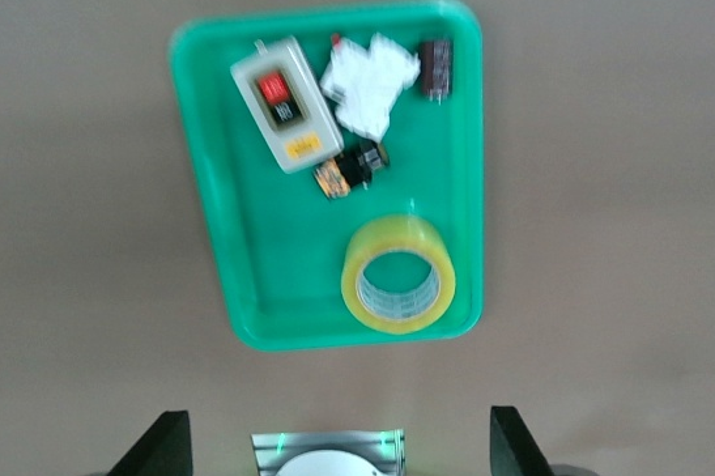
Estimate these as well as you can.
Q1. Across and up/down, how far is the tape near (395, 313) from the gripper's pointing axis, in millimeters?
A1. right: 30 mm, down: 57 mm

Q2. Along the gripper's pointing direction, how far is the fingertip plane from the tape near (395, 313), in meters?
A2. around 0.350 m

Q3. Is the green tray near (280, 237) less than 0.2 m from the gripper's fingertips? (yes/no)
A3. no

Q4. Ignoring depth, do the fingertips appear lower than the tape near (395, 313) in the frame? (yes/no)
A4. yes

